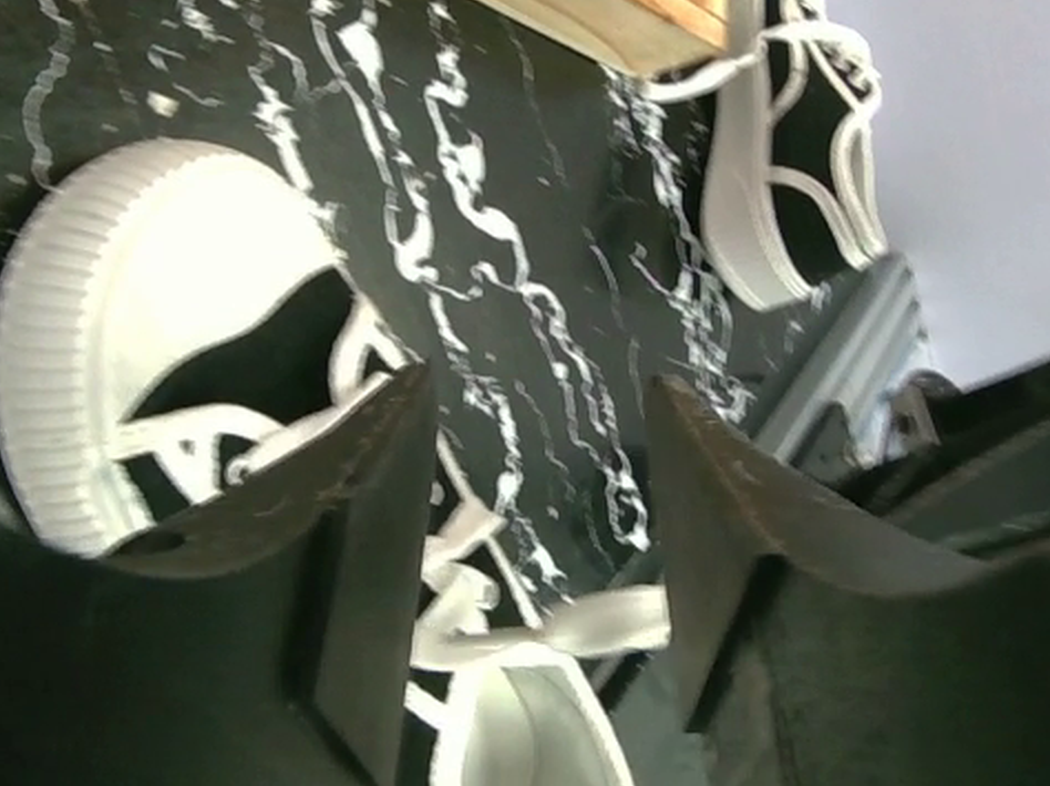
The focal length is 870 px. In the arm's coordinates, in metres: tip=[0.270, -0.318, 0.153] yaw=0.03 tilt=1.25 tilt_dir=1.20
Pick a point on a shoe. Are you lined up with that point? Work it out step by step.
Shoe: at (182, 333)
Going straight down, the gripper lands at: (240, 407)
Offset right in the picture ≈ -0.015 m
Offset up in the picture ≈ 0.016 m
Picture right, in the arm's axes = (cos(yaw), sin(yaw)) = (cos(0.03), sin(0.03)) = (1.000, 0.030)
Picture up, in the arm's axes = (-sin(yaw), cos(yaw)) = (-0.030, 1.000)
Move = offset right * picture right + offset up * picture up = -0.015 * (1.000, 0.030) + 0.016 * (-0.030, 1.000) = (-0.015, 0.016) m
New position = tip + move = (0.270, -0.318) + (-0.015, 0.016) = (0.255, -0.302) m
Distance to move = sqrt((-0.015)^2 + 0.016^2) = 0.022 m
Lined up (within 0.02 m)? 0.022 >= 0.02, so no
